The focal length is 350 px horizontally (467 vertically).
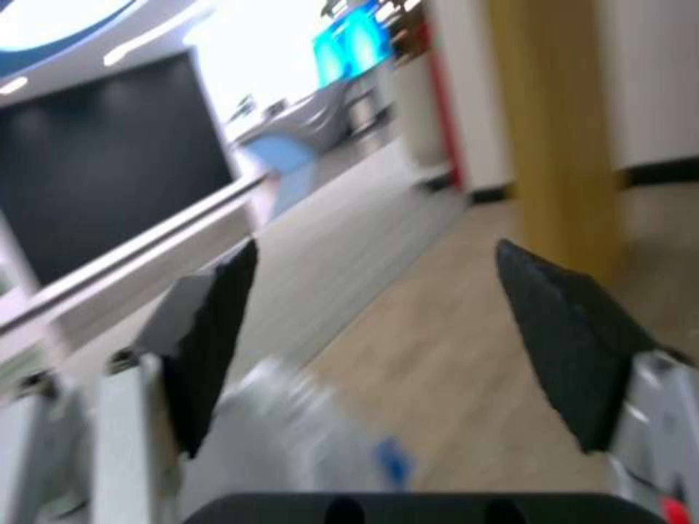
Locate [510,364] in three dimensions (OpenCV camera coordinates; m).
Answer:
(0.287, 0.143, 0.632)

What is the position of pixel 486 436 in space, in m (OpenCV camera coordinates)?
(0.211, 0.207, 0.545)

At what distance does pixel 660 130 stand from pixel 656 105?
4.9 cm

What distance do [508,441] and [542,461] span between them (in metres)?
0.051

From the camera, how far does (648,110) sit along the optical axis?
886 millimetres

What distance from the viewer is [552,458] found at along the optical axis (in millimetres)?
480

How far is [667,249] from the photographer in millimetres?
687

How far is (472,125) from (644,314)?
2.561ft

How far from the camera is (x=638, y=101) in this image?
893 millimetres

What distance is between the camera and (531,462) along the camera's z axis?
1.600 feet

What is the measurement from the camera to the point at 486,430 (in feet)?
1.819

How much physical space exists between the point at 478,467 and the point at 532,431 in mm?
92

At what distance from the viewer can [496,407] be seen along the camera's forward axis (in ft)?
1.901

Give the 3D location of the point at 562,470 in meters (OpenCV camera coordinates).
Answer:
(0.281, 0.212, 0.464)

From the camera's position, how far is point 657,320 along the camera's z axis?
577 millimetres

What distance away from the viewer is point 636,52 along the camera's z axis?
0.864 meters
